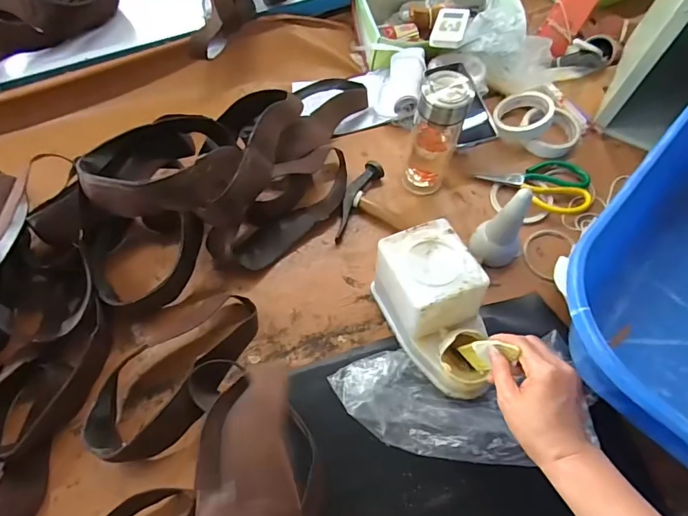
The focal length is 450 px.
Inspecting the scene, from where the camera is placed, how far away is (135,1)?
885 millimetres

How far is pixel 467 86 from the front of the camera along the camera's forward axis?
23.22 inches

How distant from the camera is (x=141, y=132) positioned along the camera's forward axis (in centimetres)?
64.2

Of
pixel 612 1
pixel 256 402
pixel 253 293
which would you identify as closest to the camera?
pixel 256 402

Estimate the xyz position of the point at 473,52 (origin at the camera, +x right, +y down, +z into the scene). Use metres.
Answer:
(0.228, -0.364, 0.818)

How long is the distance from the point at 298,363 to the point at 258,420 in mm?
284

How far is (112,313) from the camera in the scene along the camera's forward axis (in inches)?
23.76

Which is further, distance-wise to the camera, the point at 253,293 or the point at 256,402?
the point at 253,293

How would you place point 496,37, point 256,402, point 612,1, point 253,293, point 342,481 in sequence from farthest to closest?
point 612,1 → point 496,37 → point 253,293 → point 342,481 → point 256,402

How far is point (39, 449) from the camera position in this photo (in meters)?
0.551

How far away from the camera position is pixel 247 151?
0.607 m

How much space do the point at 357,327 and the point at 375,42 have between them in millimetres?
522

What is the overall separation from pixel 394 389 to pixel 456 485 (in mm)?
132

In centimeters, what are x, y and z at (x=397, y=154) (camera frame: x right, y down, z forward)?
(9.0, -17.8, 79.0)

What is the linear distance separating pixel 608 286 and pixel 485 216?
0.199 meters

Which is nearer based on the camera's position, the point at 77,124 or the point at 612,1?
the point at 77,124

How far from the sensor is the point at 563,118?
0.804 metres

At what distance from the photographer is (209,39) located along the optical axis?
2.535ft

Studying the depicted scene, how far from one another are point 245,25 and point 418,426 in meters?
0.746

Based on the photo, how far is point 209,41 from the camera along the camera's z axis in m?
0.777

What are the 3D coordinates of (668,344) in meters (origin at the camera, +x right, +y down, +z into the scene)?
(0.422, 0.114, 0.620)

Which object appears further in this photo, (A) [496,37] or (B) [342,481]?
(A) [496,37]

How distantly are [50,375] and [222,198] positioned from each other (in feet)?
1.070
